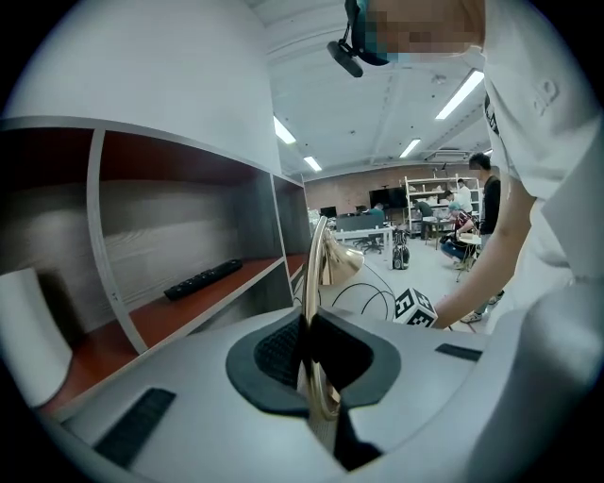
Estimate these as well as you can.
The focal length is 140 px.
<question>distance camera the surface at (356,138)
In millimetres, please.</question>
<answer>2990 millimetres</answer>
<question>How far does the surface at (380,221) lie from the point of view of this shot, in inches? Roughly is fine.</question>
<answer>92 inches</answer>
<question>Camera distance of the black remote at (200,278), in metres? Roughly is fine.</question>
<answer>0.21 metres</answer>
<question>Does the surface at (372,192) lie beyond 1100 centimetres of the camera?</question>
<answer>nope</answer>
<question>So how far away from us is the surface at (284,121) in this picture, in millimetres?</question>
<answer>2163 millimetres</answer>
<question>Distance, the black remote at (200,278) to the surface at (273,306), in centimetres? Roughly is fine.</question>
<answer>25 centimetres</answer>
